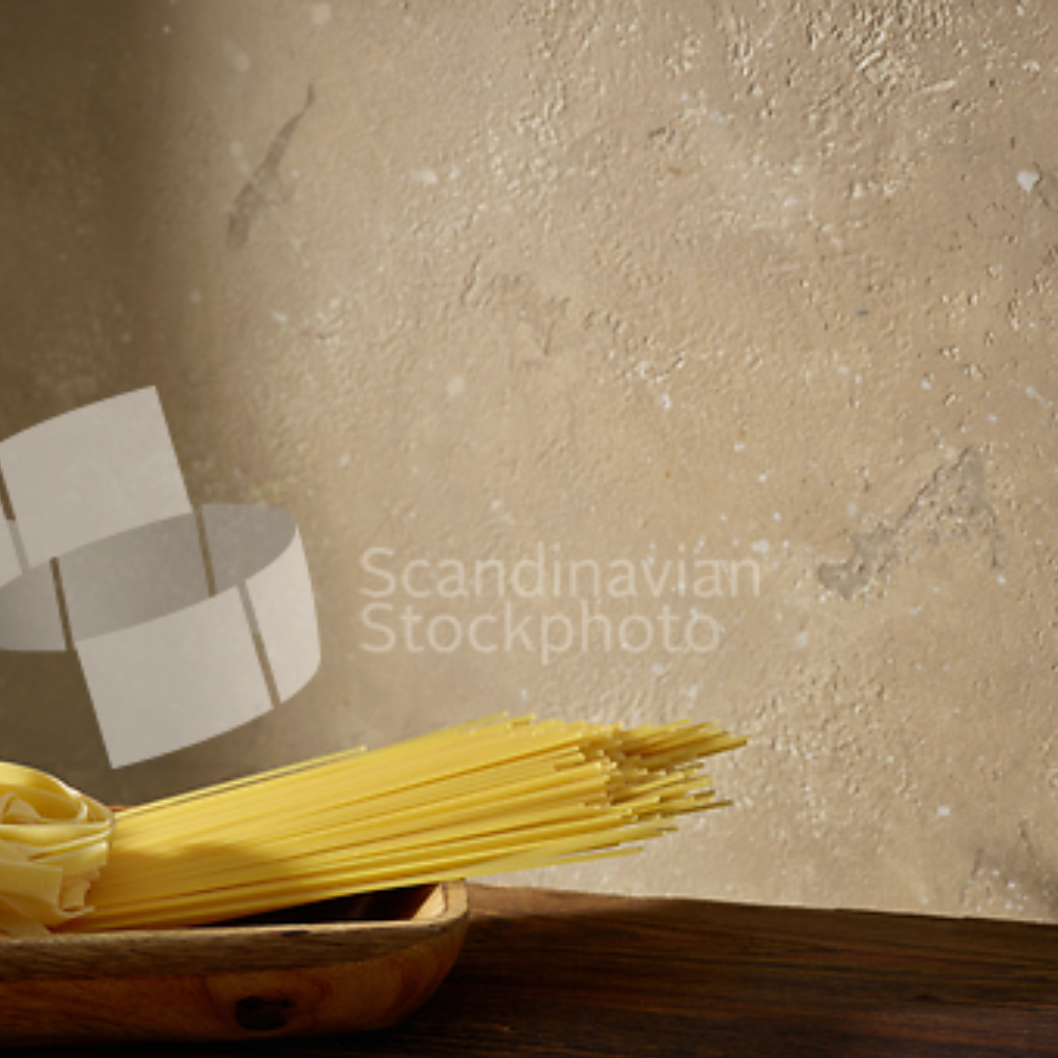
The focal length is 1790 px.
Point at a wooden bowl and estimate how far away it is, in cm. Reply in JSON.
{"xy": [70, 981], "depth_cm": 43.0}
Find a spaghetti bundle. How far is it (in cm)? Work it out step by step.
Pixel: (406, 819)
Opposite edges: (94, 888), (742, 739)
Apparent size = √((742 - 94)² + (888 - 739)²) = 665 px
True size ≈ 17.5 cm
Distance = focal length × true size / apparent size = 1790 × 17.5 / 665 = 47.1 cm
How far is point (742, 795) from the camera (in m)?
0.583
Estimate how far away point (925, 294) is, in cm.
55.0
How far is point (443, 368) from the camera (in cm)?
60.2
